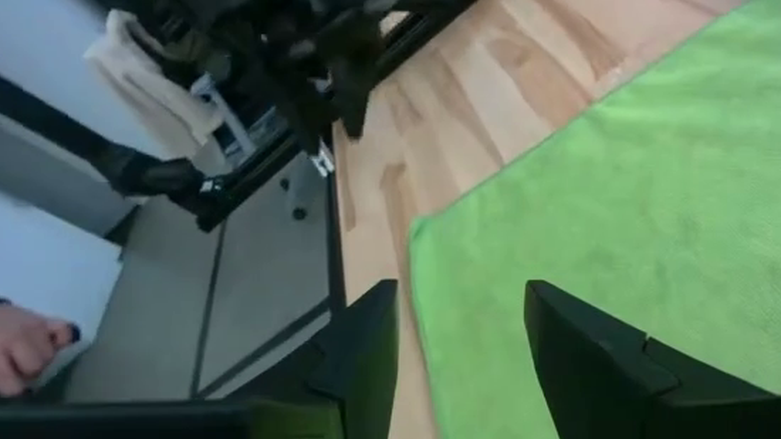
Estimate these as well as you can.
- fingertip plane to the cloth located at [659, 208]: 0.171 m
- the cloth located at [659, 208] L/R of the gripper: right
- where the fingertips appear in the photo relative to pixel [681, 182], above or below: below
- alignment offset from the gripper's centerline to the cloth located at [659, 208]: right: 0.130 m, then down: 0.038 m
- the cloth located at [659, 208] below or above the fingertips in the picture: above
